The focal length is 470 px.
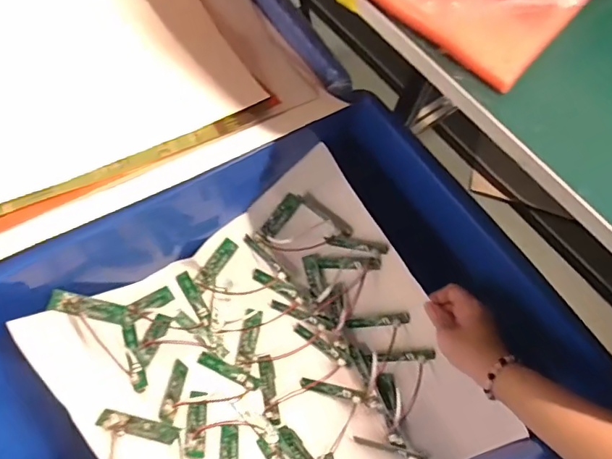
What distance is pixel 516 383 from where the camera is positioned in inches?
16.36

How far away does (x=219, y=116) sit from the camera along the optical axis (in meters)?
0.536

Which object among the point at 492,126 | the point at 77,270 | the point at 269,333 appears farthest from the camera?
the point at 269,333

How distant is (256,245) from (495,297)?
0.290 m

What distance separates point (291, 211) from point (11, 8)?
0.453 meters

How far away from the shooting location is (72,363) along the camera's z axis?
1.527 ft

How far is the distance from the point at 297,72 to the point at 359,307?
297 millimetres

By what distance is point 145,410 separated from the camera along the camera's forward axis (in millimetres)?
478

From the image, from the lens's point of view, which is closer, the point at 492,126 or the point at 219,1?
the point at 492,126

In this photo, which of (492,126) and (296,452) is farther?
(296,452)

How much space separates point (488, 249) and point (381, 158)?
0.163 m

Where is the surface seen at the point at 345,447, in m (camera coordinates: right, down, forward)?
(0.046, 0.260, 0.577)

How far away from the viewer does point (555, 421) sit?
384 mm

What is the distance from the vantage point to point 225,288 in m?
0.613

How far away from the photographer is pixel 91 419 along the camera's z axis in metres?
0.429

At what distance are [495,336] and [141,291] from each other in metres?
0.408

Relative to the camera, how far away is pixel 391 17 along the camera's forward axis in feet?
1.175

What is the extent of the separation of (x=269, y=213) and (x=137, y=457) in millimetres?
315

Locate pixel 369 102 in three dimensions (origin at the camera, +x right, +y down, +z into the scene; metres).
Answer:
(0.074, -0.150, 0.558)

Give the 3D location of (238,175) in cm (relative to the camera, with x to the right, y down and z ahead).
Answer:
(-9.2, -7.4, 63.8)

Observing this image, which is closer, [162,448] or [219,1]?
[162,448]

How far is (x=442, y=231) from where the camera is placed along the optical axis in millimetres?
561

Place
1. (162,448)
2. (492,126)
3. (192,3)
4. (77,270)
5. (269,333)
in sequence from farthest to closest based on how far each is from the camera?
(269,333) > (192,3) > (77,270) > (162,448) > (492,126)
